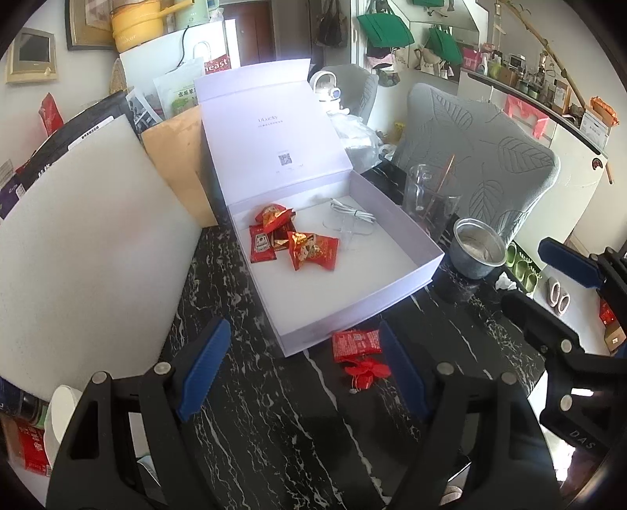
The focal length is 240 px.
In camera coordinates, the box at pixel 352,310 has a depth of twenty-four centimetres.
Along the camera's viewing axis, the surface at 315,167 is thirty-eight centimetres out.
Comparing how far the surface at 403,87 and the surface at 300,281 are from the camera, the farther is the surface at 403,87.
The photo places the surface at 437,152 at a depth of fifty-two centimetres.
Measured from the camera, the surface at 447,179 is thirty-one centimetres away.
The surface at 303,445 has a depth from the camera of nineteen centimetres.
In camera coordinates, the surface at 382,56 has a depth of one hundred thirty-eight centimetres.
